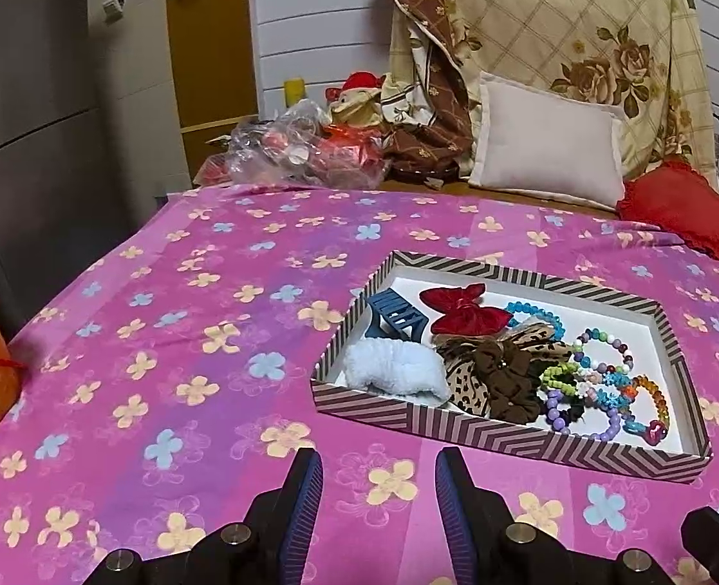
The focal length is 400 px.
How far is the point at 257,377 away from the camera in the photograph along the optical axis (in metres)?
0.356

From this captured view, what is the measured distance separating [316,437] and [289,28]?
1.263 m

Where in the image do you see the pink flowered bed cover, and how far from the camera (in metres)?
(154, 375), 0.367 metres

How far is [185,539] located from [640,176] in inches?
45.44

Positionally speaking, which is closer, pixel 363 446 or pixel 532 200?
pixel 363 446

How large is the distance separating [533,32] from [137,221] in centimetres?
167.6

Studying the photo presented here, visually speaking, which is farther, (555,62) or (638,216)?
(555,62)

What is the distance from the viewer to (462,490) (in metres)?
0.087

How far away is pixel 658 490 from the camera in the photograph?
0.699 ft

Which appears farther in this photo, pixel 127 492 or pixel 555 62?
pixel 555 62

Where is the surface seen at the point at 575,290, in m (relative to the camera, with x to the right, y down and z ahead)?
(0.245, -0.009, 0.406)

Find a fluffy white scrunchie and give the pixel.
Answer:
(396, 369)

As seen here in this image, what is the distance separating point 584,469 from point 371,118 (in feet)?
3.301

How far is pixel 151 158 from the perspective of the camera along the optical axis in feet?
4.697

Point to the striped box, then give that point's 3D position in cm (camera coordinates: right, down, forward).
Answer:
[498,439], at (10.0, 10.3, 25.6)

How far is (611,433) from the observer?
0.258 metres

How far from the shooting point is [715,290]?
0.459 meters

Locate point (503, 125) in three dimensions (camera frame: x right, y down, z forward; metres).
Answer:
(0.364, -0.450, 0.930)

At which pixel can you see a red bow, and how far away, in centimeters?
[459,315], 38.1 centimeters

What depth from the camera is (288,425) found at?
306 millimetres

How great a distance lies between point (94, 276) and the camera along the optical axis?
58.0 cm

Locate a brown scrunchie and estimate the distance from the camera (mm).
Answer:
(504, 378), 300 mm
